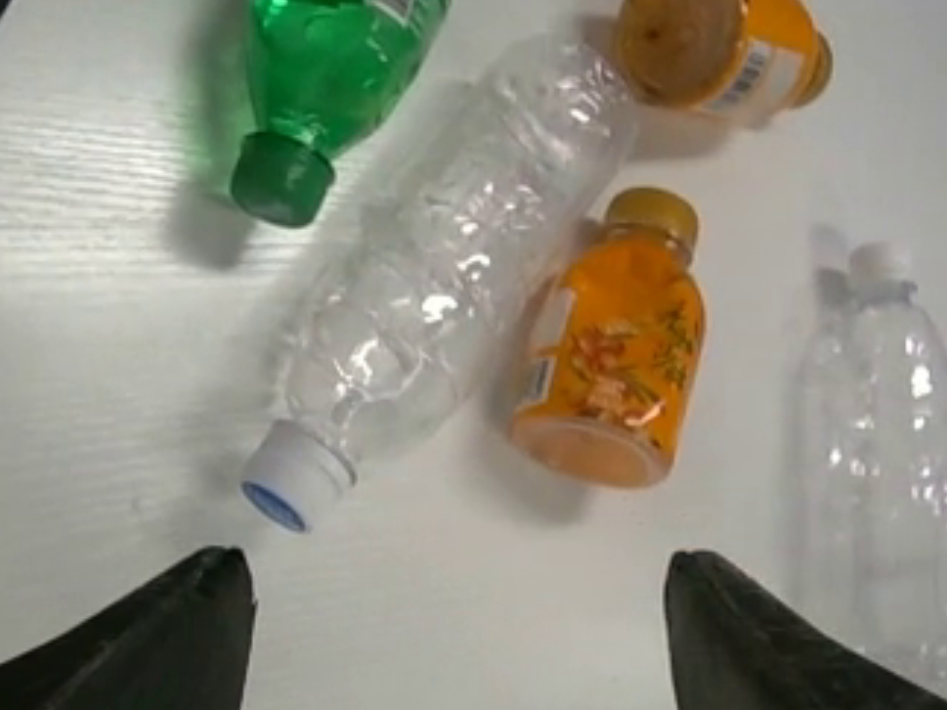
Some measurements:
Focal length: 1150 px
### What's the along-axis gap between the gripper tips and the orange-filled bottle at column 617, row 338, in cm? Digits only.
22.3

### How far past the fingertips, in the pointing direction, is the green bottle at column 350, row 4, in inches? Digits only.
10.1

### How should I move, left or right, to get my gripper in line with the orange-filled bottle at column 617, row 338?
right

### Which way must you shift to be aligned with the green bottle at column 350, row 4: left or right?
left

